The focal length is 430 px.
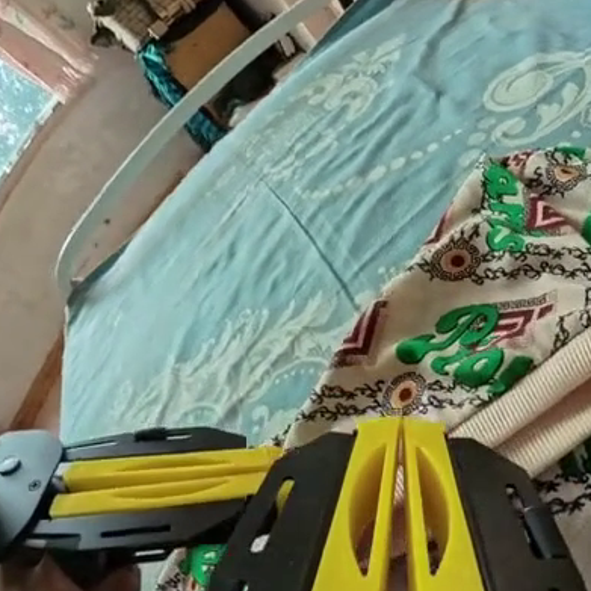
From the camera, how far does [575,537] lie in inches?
4.68

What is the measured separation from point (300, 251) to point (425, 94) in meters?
0.23

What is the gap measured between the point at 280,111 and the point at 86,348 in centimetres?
49.6

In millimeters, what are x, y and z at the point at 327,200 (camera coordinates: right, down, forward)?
(28, -93, 424)

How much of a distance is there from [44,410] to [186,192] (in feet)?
11.16

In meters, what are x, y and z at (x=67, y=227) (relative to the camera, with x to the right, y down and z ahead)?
(-1.661, -0.581, 3.020)

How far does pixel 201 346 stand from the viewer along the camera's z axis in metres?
0.42

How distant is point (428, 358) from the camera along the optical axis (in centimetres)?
21.0

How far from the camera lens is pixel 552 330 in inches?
6.52

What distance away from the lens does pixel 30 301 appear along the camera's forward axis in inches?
123.83

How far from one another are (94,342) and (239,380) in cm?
44.5

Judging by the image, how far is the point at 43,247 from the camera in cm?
302.2

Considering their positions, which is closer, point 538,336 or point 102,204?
point 538,336

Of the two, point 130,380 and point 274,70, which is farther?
point 274,70

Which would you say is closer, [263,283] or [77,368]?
[263,283]

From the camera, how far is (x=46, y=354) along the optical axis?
10.962ft

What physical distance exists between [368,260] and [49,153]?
10.435 feet

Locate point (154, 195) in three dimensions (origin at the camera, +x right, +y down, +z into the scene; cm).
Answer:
(-100.8, -74.6, 309.6)

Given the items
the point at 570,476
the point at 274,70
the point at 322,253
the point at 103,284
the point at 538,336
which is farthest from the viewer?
the point at 274,70

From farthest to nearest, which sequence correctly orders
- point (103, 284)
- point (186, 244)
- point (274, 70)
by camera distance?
point (274, 70) > point (103, 284) > point (186, 244)

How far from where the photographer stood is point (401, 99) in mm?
465

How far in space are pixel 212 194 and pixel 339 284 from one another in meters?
0.41

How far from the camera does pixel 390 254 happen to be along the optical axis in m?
0.31
